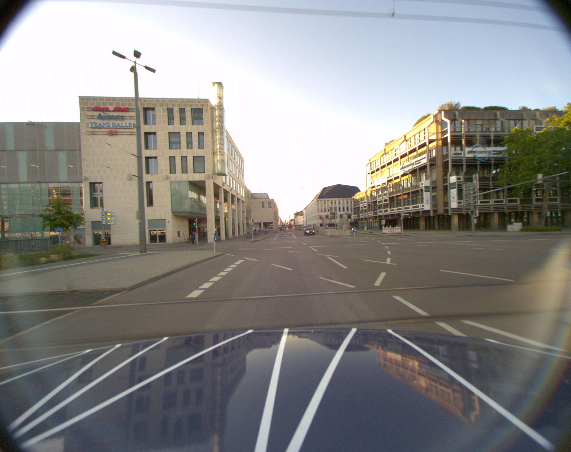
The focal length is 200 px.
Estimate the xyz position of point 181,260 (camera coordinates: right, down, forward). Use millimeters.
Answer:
(-5476, 1693, 10410)

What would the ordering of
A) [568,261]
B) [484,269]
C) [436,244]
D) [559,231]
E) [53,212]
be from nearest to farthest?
1. [484,269]
2. [568,261]
3. [436,244]
4. [53,212]
5. [559,231]

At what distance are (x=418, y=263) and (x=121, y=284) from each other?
10.5m

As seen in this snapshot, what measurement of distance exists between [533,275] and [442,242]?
1233 cm

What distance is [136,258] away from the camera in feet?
42.9

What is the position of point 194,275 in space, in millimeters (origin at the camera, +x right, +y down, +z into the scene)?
(-3396, 1737, 7394)

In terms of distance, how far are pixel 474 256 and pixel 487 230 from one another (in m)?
32.6

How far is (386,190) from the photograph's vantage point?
52206 mm

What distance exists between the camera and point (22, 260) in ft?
36.7

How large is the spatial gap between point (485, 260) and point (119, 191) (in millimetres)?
38266

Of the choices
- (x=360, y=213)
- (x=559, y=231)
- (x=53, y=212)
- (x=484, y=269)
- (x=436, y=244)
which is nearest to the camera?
(x=484, y=269)

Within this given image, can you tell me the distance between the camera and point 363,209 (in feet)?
240

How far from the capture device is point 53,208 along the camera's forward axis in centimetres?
2444

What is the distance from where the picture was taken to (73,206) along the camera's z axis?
28.1m

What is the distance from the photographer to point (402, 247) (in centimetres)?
1374

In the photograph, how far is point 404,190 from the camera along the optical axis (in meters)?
43.2

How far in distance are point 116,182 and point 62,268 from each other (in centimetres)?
2401

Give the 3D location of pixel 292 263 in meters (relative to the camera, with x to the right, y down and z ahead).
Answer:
(0.28, 1.62, 9.27)

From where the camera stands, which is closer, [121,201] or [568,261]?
[568,261]

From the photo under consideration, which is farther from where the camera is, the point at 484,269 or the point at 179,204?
the point at 179,204

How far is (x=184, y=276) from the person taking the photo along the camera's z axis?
23.9 ft

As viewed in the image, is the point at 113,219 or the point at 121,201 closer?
the point at 113,219

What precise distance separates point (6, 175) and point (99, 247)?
1662 cm
